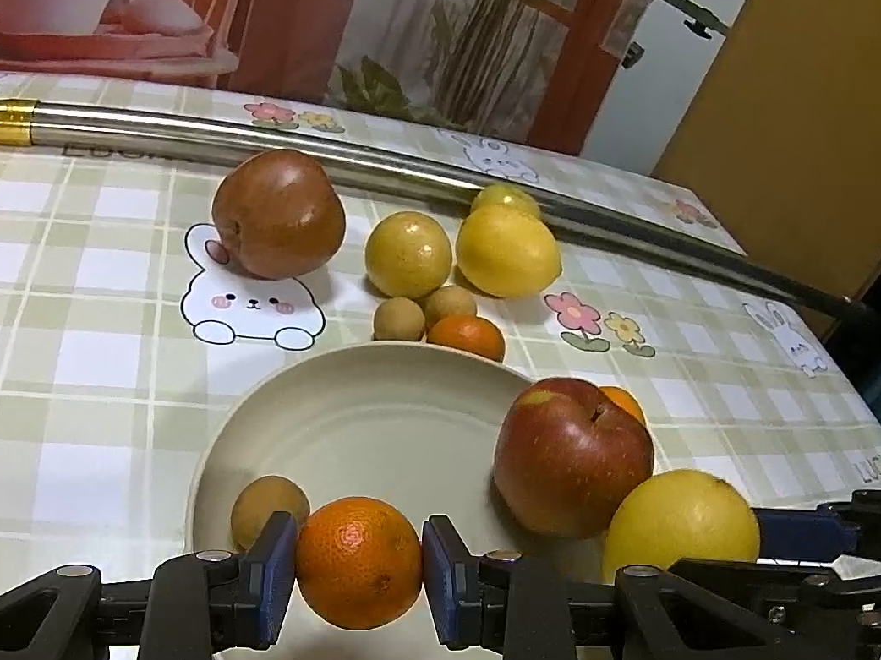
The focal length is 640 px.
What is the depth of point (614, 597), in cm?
9.4
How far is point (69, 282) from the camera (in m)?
0.283
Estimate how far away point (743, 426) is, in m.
0.366
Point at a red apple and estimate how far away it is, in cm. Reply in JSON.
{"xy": [571, 453], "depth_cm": 21.6}
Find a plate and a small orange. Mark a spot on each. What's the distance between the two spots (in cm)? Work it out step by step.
Plate: at (398, 422), depth ≈ 27.2 cm
Small orange: at (360, 564), depth ≈ 14.1 cm
Difference in the image plane ≈ 2.9 cm
Depth difference = 27.2 − 14.1 = 13.1 cm
Straight-line distance = √(difference in the image plane² + depth difference²) = √(2.9² + 13.1²) = 13.4 cm
